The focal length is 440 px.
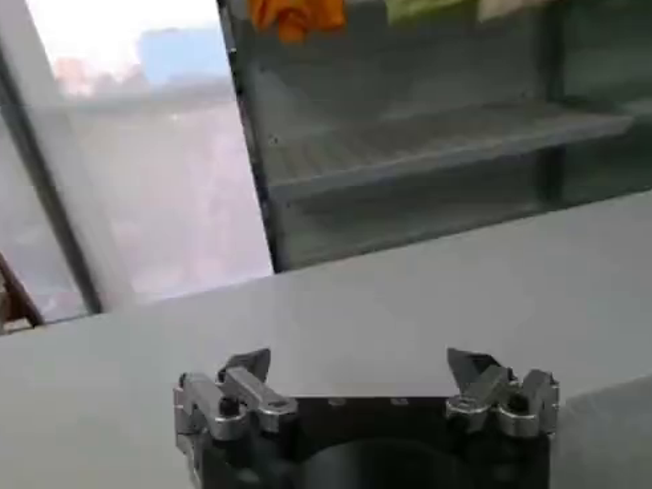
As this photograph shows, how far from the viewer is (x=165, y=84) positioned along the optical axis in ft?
4.530

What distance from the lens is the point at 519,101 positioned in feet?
4.410

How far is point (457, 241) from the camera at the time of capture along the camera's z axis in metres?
0.454

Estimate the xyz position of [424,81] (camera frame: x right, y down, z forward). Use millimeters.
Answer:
(292, -482, 1298)

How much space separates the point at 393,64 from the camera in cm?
126.4

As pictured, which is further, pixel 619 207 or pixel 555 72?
pixel 555 72

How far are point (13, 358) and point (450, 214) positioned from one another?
128.3 cm

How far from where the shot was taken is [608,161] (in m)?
1.302

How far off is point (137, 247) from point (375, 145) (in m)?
0.963

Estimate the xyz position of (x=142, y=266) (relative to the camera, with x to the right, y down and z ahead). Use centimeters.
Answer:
(-67.2, 8.1, 161.5)

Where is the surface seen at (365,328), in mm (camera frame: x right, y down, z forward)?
(31, 66, 344)

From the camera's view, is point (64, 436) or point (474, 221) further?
point (474, 221)

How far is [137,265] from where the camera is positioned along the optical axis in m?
1.611

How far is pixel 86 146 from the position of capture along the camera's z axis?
1.432 m

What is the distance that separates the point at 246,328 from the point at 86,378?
126mm

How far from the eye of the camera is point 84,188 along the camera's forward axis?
1481 mm

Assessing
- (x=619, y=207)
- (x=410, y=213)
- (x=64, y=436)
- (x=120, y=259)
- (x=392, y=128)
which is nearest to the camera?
(x=64, y=436)

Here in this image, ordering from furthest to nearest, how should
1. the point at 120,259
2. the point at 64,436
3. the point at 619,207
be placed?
the point at 120,259
the point at 619,207
the point at 64,436

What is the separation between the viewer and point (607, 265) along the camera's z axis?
374mm

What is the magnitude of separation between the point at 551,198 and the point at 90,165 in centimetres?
154.3

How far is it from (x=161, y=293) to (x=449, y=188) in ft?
3.664

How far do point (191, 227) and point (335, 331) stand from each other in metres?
1.327

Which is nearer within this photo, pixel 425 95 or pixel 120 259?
pixel 425 95
